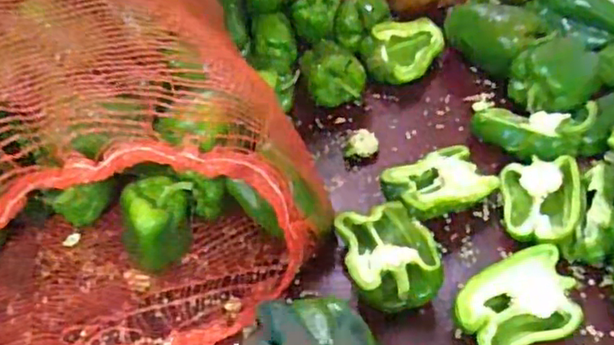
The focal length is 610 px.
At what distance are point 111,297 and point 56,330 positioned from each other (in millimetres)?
52

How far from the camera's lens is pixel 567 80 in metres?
0.66

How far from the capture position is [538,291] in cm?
49.0

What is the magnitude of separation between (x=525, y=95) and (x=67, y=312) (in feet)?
1.68

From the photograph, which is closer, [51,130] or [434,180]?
[51,130]

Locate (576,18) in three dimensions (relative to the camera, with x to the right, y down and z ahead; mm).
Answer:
(329, -187, 737)

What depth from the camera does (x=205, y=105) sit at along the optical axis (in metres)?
0.51

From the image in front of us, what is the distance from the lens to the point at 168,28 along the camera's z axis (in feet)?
1.80

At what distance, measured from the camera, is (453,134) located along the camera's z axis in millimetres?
671

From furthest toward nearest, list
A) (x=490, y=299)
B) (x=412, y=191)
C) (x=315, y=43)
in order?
(x=315, y=43), (x=412, y=191), (x=490, y=299)

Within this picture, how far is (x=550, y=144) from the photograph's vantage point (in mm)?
602

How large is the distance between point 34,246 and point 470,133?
46.8 cm

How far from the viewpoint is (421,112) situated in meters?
0.70

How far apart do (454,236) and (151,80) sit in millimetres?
310

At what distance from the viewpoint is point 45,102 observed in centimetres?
50.6

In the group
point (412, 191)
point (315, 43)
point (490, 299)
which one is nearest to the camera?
point (490, 299)

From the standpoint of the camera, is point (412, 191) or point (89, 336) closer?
point (89, 336)

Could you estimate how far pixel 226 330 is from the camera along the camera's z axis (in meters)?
0.52

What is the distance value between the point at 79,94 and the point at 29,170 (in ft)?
0.25

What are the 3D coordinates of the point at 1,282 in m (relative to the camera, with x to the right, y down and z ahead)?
(-0.287, 0.103, 0.570)

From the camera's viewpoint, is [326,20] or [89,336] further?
[326,20]

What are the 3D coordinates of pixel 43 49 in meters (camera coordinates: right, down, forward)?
(-0.226, -0.105, 0.520)

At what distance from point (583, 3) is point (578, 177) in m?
0.29
